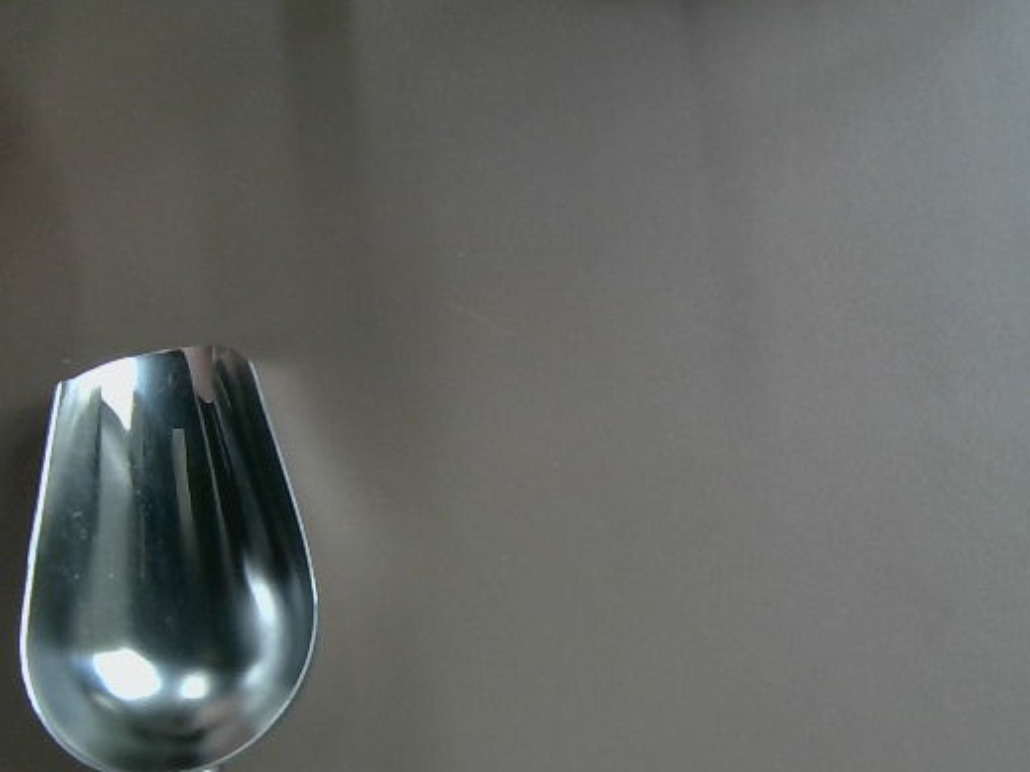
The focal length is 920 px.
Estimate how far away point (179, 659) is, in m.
0.311
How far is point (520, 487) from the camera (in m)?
0.340
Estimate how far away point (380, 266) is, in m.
0.339
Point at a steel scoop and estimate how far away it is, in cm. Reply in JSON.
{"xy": [165, 598], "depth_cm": 31.4}
